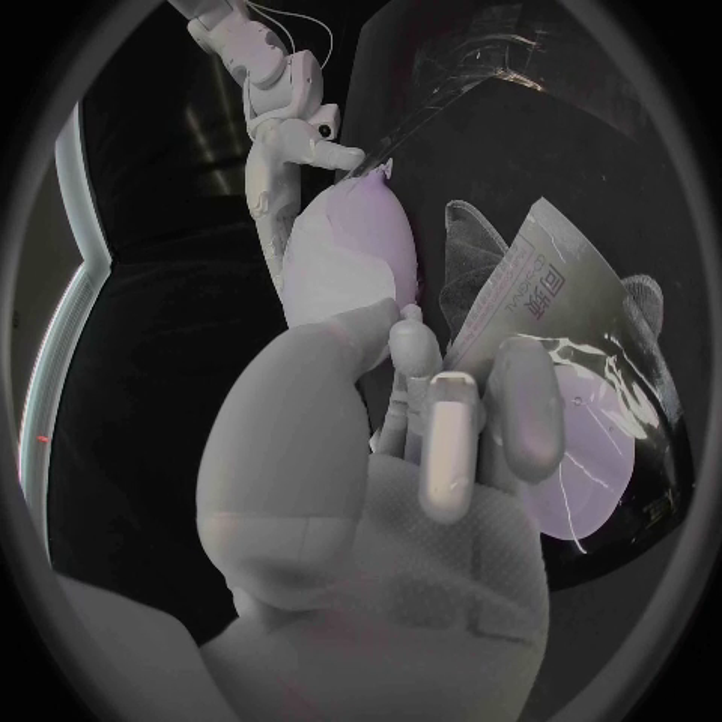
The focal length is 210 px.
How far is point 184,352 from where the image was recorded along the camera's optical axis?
67.3 cm

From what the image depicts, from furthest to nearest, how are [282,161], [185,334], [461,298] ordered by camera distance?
[185,334] → [282,161] → [461,298]

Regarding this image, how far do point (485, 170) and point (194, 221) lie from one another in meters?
1.491

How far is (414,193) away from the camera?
209 mm

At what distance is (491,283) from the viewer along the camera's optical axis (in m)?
0.087

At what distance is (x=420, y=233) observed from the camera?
0.691ft

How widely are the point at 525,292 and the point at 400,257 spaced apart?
0.369 ft

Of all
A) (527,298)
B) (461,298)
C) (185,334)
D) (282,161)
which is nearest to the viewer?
(527,298)

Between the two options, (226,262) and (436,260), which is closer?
(436,260)

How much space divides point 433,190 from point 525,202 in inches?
4.25

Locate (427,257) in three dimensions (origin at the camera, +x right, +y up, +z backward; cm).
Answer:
(7.0, 9.1, -20.5)

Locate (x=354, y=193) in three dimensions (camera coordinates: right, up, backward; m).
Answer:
(-0.008, 0.116, -0.152)

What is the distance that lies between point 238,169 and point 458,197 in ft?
4.088

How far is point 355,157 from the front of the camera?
15.6 cm

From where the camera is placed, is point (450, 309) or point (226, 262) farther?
point (226, 262)

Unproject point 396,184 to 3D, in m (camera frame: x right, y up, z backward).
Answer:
(0.046, 0.200, -0.242)

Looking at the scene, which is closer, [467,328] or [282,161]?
[467,328]

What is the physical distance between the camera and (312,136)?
0.170 metres

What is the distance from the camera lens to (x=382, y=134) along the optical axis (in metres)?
0.258

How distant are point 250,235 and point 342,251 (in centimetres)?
122.1

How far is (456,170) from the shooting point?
0.149 metres

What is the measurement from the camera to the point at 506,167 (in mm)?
104

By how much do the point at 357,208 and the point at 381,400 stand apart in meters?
0.248
